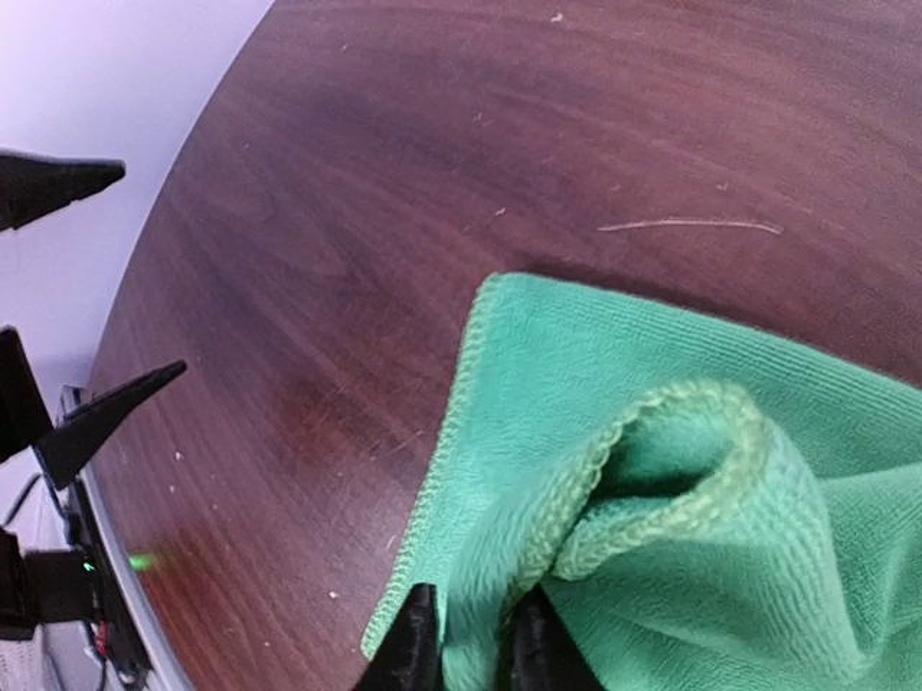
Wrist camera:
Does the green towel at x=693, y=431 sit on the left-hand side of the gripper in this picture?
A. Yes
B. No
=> B. No
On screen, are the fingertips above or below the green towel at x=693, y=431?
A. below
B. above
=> A. below
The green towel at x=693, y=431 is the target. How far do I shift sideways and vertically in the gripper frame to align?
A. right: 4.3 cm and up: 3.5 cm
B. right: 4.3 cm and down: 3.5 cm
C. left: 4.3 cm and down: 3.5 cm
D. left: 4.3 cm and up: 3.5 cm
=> A. right: 4.3 cm and up: 3.5 cm
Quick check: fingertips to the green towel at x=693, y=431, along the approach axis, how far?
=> 1.2 cm
